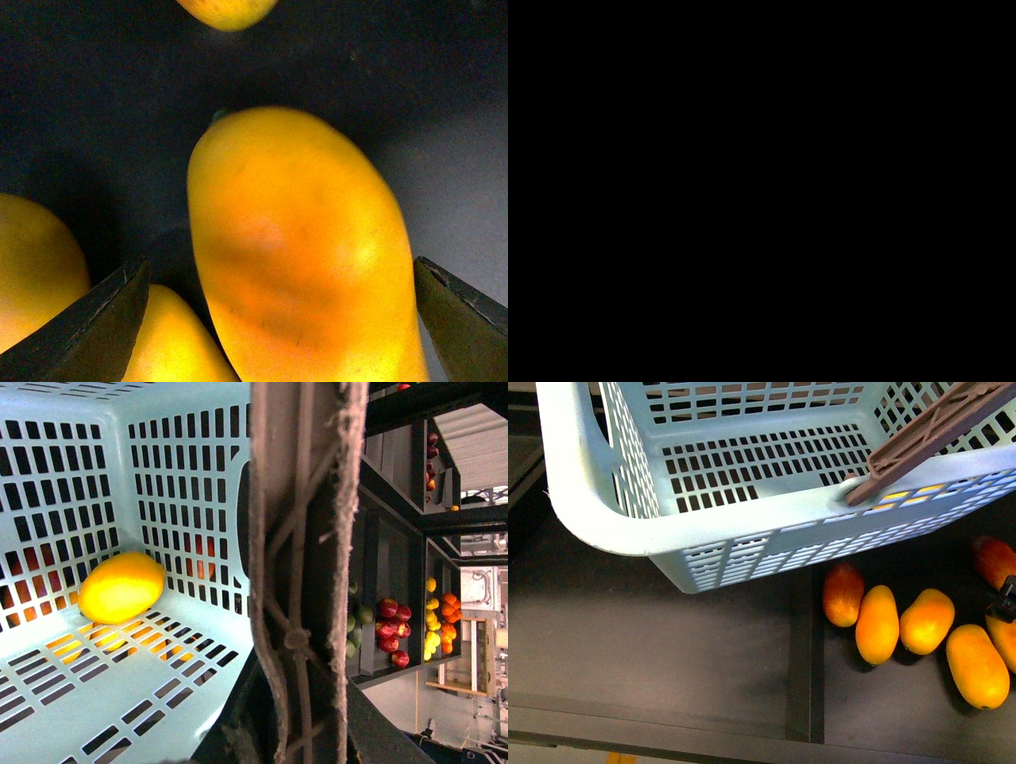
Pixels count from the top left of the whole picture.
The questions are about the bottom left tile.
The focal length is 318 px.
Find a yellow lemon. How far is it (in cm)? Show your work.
Pixel: (121, 588)
Endpoints: (91, 619), (151, 558)
Size in pixels = √((151 − 91)² + (619 − 558)²) = 86 px
Real size ≈ 8.1 cm
Depth = focal length × real size ÷ size in pixels = 318 × 8.1 ÷ 86 = 30.0 cm
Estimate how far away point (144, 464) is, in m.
0.298
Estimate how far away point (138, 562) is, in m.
0.308
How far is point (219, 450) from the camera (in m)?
0.249
